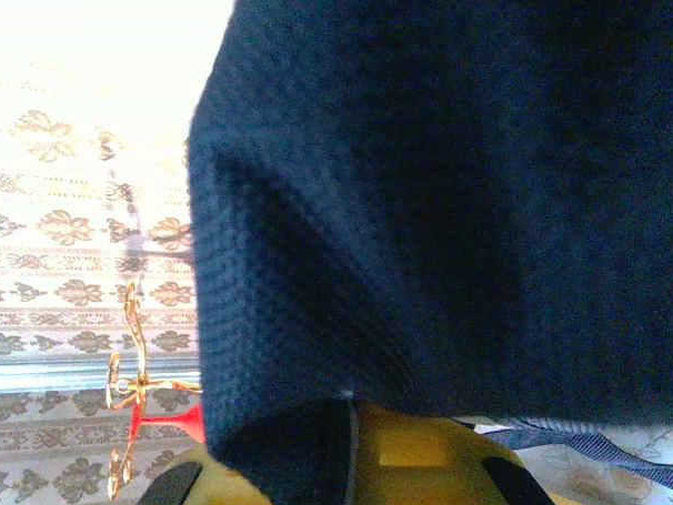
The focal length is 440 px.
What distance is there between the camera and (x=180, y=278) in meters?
0.689

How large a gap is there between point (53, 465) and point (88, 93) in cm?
61.5

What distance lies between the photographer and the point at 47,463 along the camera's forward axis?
0.708 metres

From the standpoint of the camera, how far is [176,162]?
0.530 meters

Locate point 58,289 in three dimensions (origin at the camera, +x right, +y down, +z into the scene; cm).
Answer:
(-42.4, 5.6, 65.3)

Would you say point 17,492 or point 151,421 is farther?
point 17,492

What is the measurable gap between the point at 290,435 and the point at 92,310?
29.53 inches

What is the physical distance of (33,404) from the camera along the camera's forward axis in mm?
760

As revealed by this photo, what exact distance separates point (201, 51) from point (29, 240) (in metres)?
0.361

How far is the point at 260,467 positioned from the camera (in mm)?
62

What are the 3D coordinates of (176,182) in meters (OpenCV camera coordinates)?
(-0.206, -0.090, 0.552)

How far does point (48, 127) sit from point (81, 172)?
65 millimetres

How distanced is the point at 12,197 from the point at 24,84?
0.520ft

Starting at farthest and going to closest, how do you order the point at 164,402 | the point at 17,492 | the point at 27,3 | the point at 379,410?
1. the point at 164,402
2. the point at 17,492
3. the point at 27,3
4. the point at 379,410

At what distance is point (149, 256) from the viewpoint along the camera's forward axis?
0.640 metres

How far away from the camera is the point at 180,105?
477mm

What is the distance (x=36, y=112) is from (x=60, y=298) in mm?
327

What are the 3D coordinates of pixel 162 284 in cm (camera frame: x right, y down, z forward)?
(-27.8, 5.2, 69.2)

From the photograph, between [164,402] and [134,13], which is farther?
[164,402]

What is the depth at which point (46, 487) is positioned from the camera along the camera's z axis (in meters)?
0.686

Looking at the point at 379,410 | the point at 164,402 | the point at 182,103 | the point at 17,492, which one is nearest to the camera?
the point at 379,410

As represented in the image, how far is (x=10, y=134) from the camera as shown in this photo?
0.465 m

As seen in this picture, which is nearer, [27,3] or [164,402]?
[27,3]
